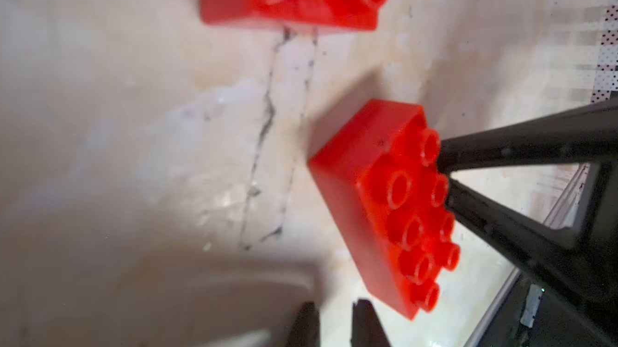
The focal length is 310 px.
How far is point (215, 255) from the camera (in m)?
0.07
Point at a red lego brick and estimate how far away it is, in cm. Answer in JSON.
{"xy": [382, 184], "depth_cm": 7.7}
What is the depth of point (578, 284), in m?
0.09
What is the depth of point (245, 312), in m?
0.08
